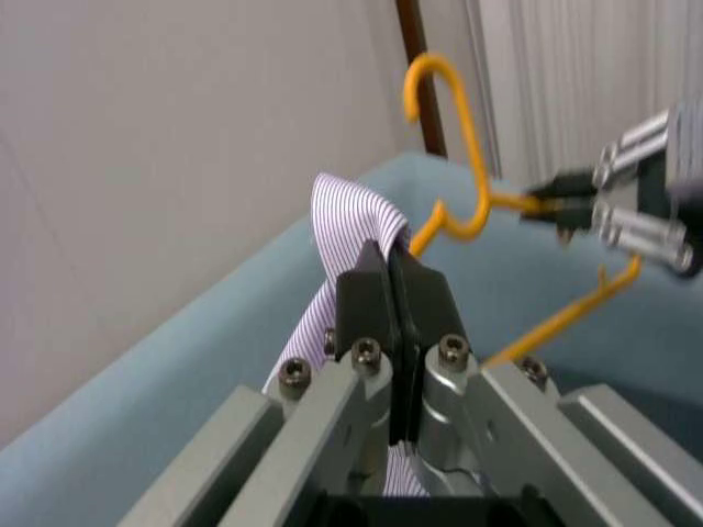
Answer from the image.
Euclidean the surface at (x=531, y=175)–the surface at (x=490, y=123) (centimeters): 16.2
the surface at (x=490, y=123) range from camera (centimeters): 104.3
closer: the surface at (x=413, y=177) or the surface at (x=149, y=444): surface at (x=149, y=444)
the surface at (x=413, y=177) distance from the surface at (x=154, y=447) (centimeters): 58.4
